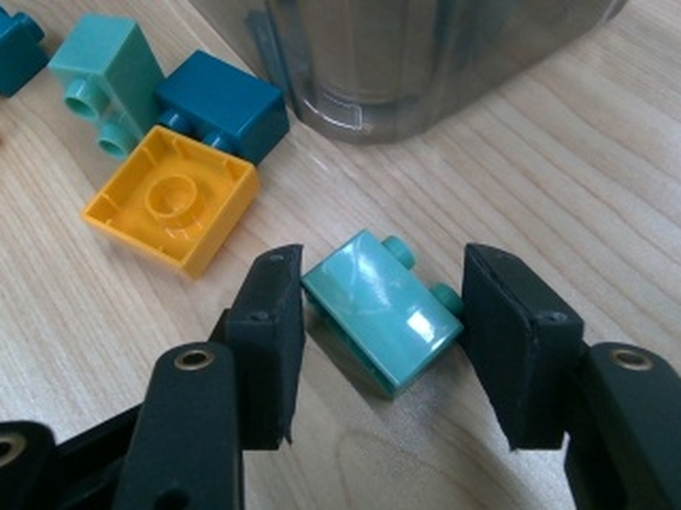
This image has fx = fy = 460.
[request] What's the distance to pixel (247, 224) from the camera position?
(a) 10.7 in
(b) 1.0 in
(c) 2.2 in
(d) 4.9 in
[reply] d
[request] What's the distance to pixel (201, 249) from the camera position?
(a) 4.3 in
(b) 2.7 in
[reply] a
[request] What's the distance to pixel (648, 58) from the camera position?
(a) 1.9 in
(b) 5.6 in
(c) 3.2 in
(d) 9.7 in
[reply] b
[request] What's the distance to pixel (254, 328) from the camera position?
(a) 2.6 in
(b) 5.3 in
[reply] a
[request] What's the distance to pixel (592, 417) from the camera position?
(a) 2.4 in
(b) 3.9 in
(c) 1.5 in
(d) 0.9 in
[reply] a
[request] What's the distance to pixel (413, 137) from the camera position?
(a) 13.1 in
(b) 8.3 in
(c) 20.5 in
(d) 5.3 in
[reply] d
